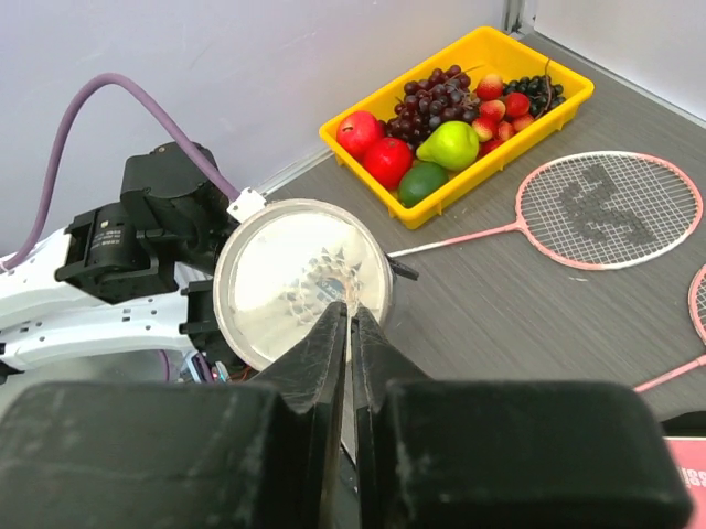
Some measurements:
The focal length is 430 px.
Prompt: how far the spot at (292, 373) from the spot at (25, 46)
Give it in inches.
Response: 24.2 inches.

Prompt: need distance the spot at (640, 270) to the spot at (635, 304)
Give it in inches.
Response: 2.0 inches.

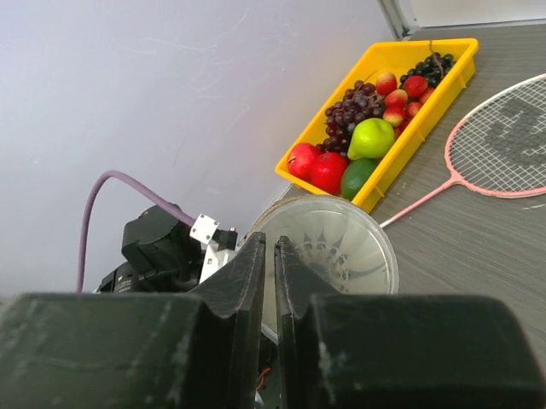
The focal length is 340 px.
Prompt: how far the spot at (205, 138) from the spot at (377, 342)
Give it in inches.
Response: 27.7 inches.

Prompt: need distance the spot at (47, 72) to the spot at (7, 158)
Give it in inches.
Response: 6.2 inches.

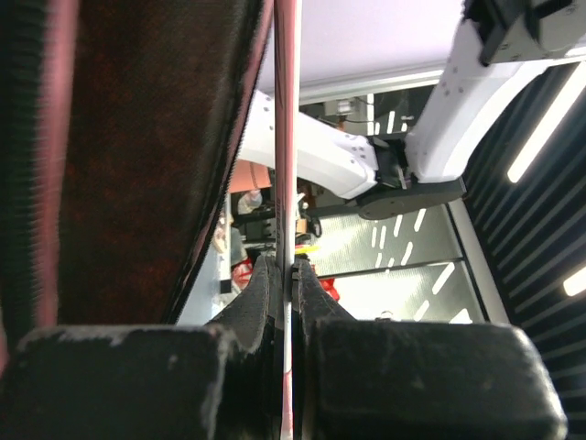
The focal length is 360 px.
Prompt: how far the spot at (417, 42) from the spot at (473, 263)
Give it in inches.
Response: 136.9 inches.

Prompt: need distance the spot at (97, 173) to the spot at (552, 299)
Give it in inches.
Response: 135.8 inches.

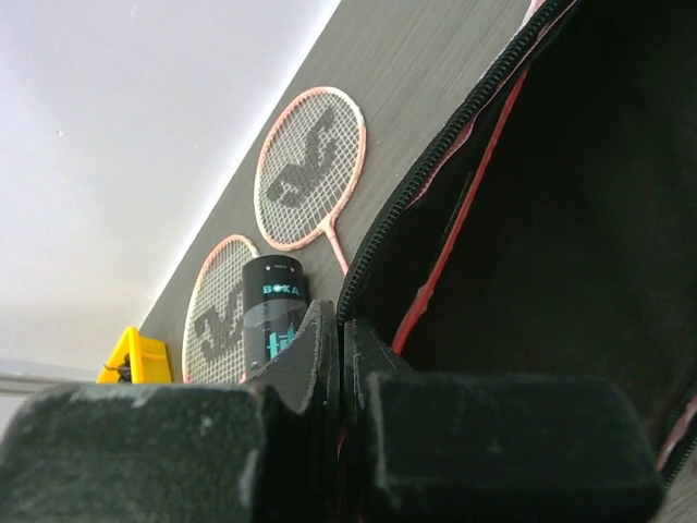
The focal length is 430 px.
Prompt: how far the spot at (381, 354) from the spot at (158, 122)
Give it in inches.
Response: 25.5 inches.

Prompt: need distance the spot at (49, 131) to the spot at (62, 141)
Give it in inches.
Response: 0.7 inches.

